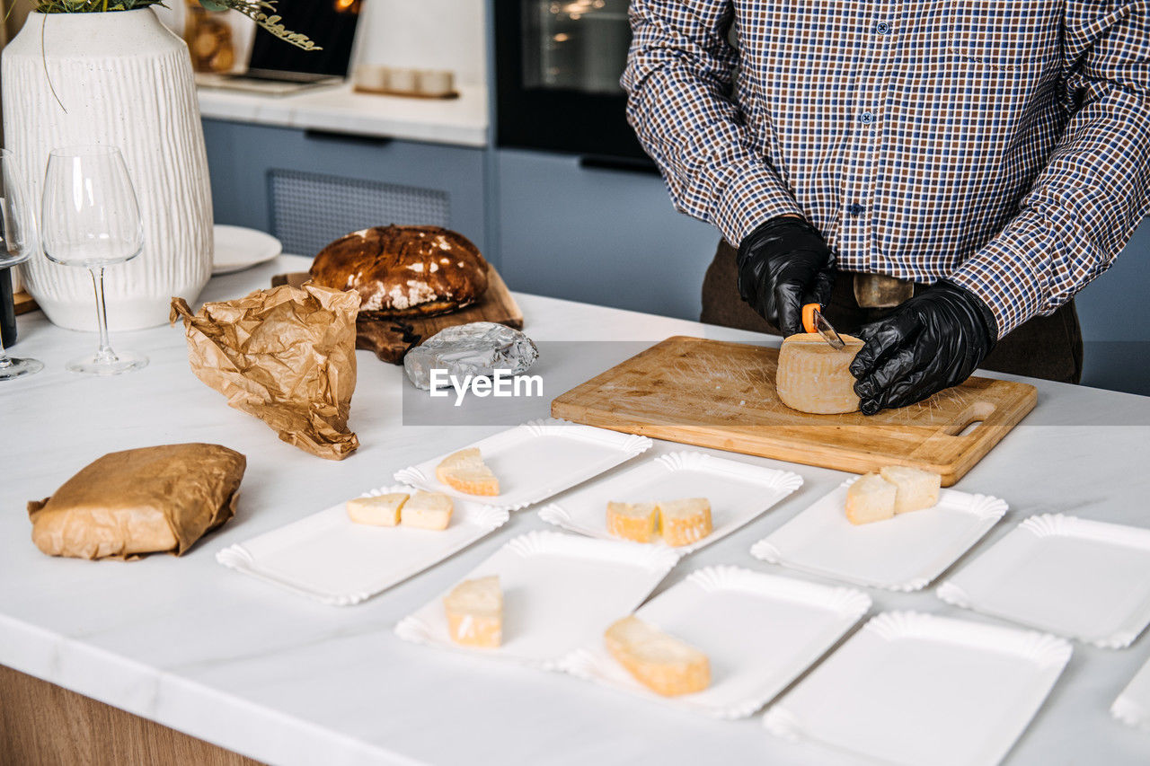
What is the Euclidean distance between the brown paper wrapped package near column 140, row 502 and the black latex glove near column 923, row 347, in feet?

About 2.4 feet.

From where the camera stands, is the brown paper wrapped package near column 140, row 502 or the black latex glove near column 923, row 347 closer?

The brown paper wrapped package.

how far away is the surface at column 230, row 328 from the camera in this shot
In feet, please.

About 5.4 feet.

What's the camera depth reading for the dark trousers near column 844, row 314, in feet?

About 6.6 feet.

